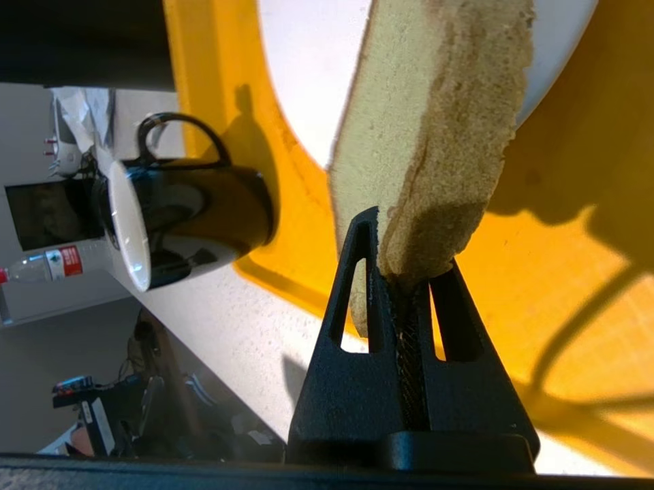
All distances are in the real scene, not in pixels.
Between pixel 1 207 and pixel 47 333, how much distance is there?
0.522 meters

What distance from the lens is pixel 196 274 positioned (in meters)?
0.325

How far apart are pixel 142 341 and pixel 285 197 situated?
2.881 ft

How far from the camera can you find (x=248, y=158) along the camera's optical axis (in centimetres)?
36.1

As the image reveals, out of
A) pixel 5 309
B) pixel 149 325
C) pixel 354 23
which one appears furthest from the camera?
pixel 5 309

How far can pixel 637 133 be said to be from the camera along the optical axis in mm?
139

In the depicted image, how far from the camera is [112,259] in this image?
970mm

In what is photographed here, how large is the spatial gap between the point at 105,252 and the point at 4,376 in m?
1.132

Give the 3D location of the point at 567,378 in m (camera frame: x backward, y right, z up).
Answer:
(-0.176, 0.099, -0.055)

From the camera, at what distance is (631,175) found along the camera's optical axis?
0.142 m

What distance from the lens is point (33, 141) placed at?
67.22 inches

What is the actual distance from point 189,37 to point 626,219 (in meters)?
0.341

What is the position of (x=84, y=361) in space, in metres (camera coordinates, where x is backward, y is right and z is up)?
(-1.860, -0.996, -0.480)

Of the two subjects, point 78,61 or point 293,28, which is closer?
point 293,28

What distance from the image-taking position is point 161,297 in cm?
66.8

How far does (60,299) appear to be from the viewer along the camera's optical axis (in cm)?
182.6

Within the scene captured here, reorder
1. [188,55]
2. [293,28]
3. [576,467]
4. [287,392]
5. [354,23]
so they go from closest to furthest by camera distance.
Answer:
[576,467], [354,23], [293,28], [188,55], [287,392]

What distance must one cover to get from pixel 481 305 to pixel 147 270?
8.29 inches

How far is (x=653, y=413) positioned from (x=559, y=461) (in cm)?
5.3

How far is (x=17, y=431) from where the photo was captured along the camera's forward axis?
1693mm

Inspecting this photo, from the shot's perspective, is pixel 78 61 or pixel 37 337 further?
pixel 37 337

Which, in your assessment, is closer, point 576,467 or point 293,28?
point 576,467

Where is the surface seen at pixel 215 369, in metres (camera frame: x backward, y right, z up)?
(-0.548, -0.136, -0.154)
